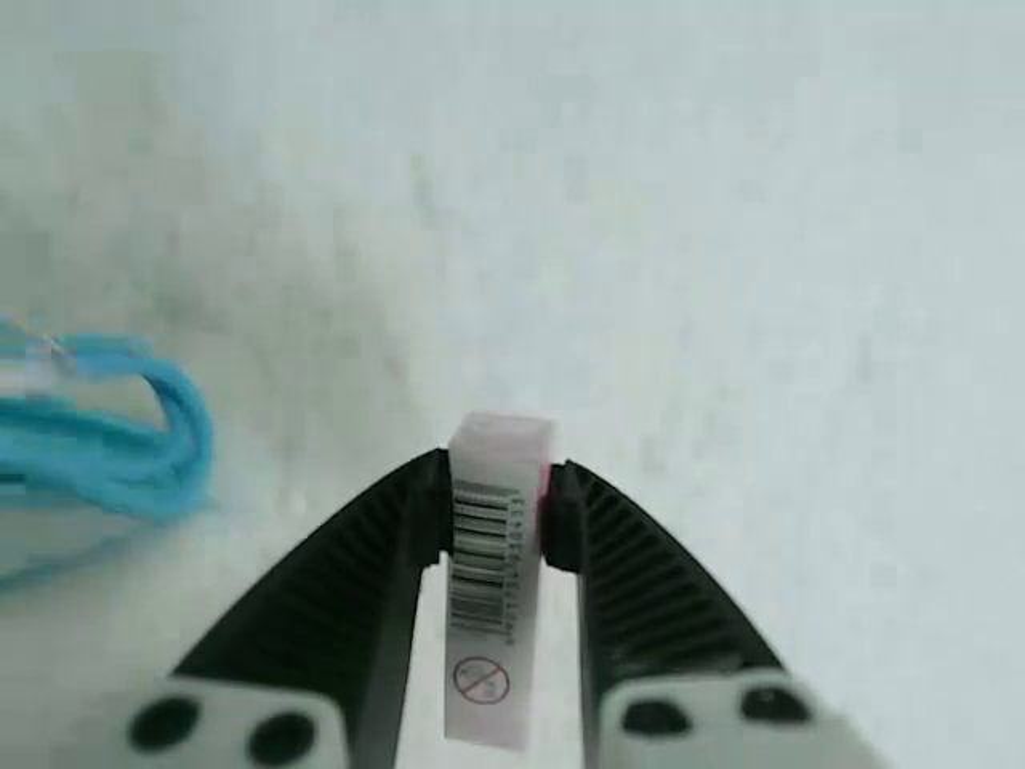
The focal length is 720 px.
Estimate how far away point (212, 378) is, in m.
0.22
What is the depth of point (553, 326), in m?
0.22
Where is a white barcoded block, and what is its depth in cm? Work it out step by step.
Position in the image: (489, 616)
Edges: (448, 578), (539, 585)
Apparent size = sqrt((539 - 448)^2 + (585 - 578)^2) = 91 px
True size: about 1.7 cm
Distance = focal length * true size / apparent size = 720 * 1.7 / 91 = 13.5 cm
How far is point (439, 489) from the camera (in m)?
0.13
